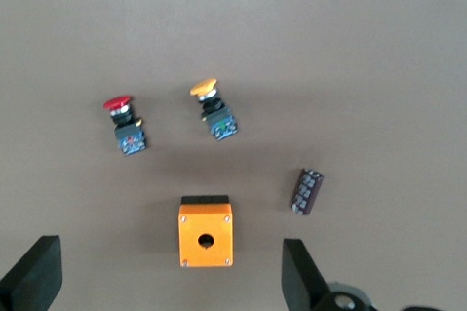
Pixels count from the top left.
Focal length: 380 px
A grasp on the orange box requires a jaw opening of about 7.2 centimetres.
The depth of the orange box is 50.4 centimetres.
